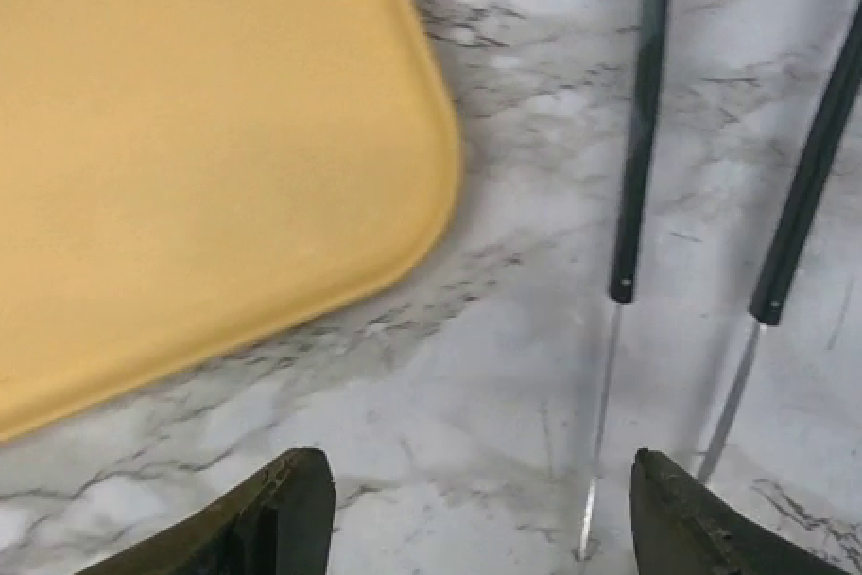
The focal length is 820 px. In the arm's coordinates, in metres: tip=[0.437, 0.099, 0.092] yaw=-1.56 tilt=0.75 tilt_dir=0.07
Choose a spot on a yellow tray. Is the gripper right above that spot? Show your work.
Yellow tray: at (138, 116)
Going straight down, the gripper lands at: (506, 398)
Error right in the image ≈ -0.095 m
Error up in the image ≈ 0.076 m
Image right, in the arm's axes = (cos(yaw), sin(yaw)) = (cos(-1.56), sin(-1.56)) = (0.011, -1.000)
Image up, in the arm's axes = (-sin(yaw), cos(yaw)) = (1.000, 0.011)
Move = error right * image right + error up * image up = -0.095 * (0.011, -1.000) + 0.076 * (1.000, 0.011) = (0.075, 0.096) m
Target = tip + move = (0.437, 0.099) + (0.075, 0.096) = (0.512, 0.195) m
Length of the move = sqrt(0.075^2 + 0.096^2) = 0.122 m
Lined up (within 0.02 m)? 0.122 >= 0.02, so no
